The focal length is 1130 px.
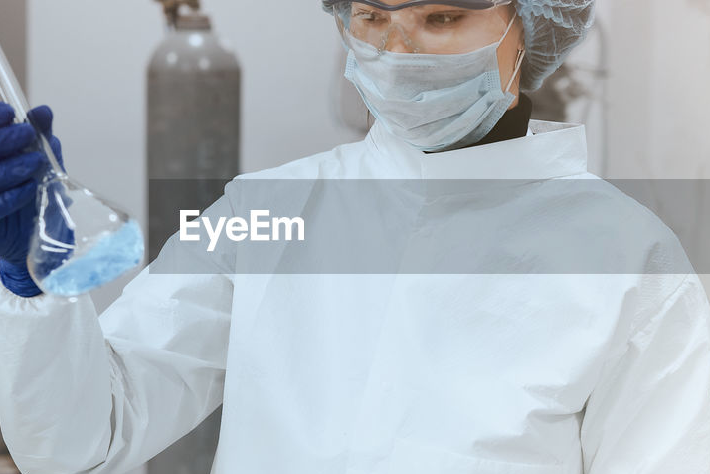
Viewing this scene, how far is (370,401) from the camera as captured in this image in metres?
0.97

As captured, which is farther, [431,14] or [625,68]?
[625,68]

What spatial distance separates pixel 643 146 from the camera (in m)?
3.30

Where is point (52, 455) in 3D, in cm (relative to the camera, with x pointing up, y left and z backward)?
(-18, 25, -93)

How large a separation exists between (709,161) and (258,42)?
1.30m

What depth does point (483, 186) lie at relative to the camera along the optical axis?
105 centimetres

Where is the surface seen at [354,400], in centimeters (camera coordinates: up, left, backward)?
(-14, 0, -98)

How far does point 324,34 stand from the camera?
3.28 meters

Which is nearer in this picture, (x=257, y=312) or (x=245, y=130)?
(x=257, y=312)

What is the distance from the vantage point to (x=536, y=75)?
1.12 m

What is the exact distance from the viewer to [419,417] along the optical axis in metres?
0.96

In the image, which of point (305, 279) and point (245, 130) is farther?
point (245, 130)

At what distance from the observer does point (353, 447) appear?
96cm

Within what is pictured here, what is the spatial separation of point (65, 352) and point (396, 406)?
0.91ft

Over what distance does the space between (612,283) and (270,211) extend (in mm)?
330

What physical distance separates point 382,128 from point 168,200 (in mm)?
1398

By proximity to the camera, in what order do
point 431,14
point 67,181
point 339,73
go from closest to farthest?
point 67,181 < point 431,14 < point 339,73

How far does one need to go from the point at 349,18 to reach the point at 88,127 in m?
2.03

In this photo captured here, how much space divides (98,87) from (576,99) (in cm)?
126

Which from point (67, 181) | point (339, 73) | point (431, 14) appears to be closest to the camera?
point (67, 181)

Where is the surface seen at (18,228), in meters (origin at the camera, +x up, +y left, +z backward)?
(0.01, 0.25, -0.84)

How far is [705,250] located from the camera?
126 inches

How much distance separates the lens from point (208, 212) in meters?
1.07
